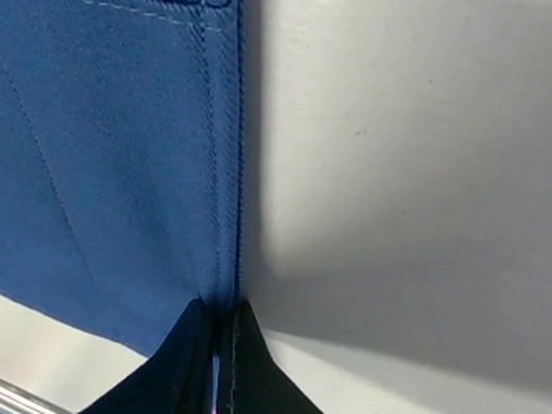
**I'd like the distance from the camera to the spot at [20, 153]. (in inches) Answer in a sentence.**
The camera is separated from the spot at [20, 153] by 5.1 inches.

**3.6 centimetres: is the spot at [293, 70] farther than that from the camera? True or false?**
True

